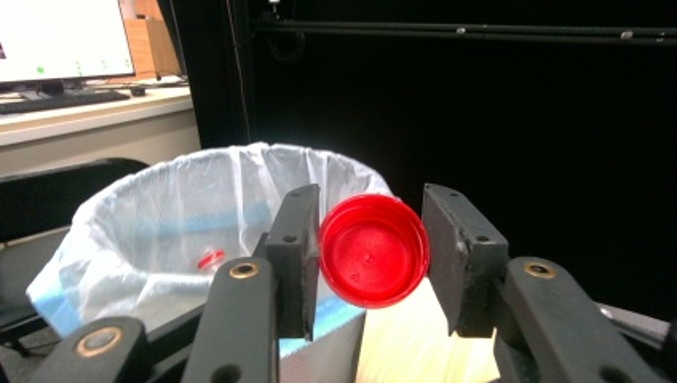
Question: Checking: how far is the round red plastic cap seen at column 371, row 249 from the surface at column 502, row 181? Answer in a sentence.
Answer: Taking depth into account, the round red plastic cap seen at column 371, row 249 and the surface at column 502, row 181 are 4.2 ft apart.

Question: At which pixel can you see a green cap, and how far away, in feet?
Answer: I can't see the green cap here.

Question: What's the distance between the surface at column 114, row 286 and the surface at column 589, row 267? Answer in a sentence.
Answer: A string stretched from the surface at column 114, row 286 to the surface at column 589, row 267 would measure 4.6 ft.

